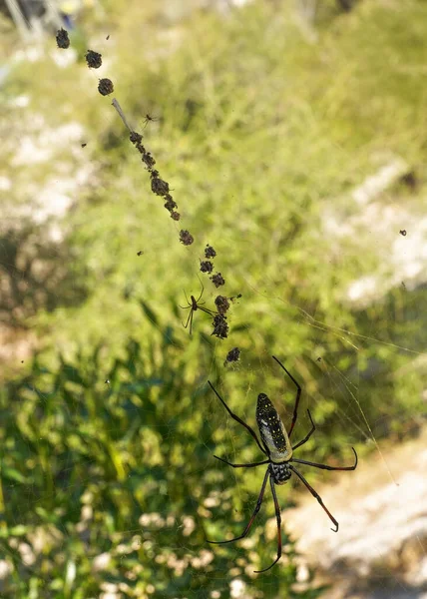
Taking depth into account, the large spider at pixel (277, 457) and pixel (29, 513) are 15.6 cm apart.
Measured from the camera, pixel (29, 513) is 49.0 cm away.
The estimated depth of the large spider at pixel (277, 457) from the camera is 42.4 cm.
